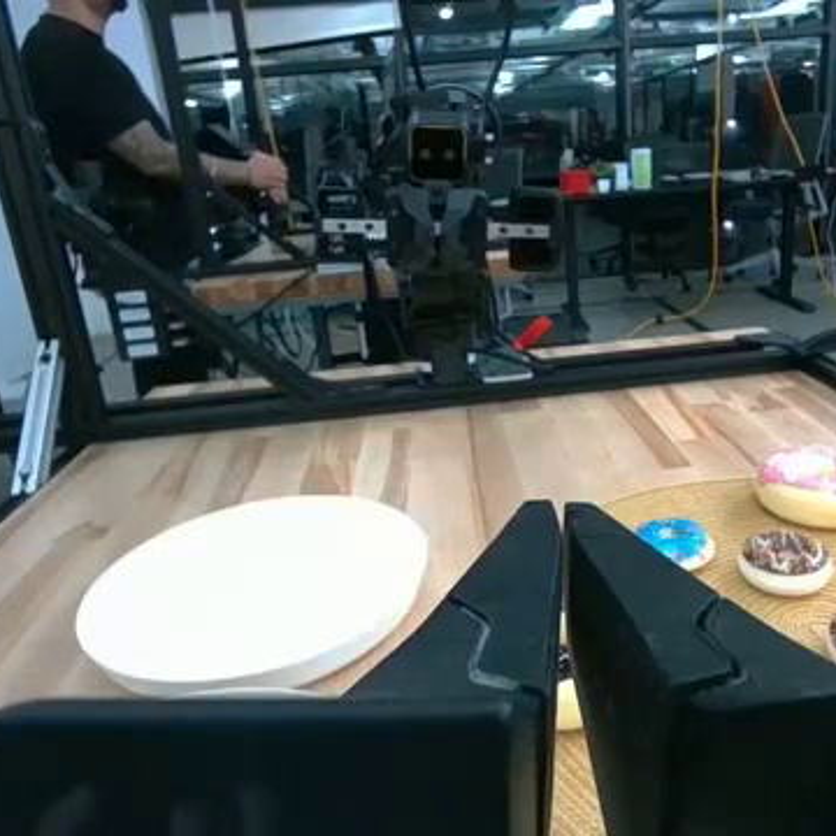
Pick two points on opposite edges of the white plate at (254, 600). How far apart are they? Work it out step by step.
Actual span ≈ 18.8 cm
Edge pixels: (80, 608), (418, 582)
Span in pixels = √((418 − 80)² + (608 − 582)²) = 339 px
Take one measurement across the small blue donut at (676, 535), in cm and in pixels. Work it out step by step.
Actual span ≈ 4.0 cm
Edge pixels: (657, 520), (707, 558)
Span in pixels = √((707 − 657)² + (558 − 520)²) = 63 px
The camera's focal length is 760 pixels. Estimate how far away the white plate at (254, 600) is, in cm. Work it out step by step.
Distance from the camera = focal length × actual span ÷ span in pixels = 760 × 18.8 ÷ 339 = 42.1 cm
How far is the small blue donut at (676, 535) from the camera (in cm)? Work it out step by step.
Distance from the camera = focal length × actual span ÷ span in pixels = 760 × 4.0 ÷ 63 = 48.3 cm
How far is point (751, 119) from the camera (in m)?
4.268
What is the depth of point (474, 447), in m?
0.655
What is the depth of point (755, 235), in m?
4.551
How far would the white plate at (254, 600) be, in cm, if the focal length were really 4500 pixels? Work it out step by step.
Distance from the camera = focal length × actual span ÷ span in pixels = 4500 × 18.8 ÷ 339 = 249.6 cm
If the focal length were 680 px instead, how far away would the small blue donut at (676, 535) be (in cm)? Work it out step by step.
Distance from the camera = focal length × actual span ÷ span in pixels = 680 × 4.0 ÷ 63 = 43.2 cm
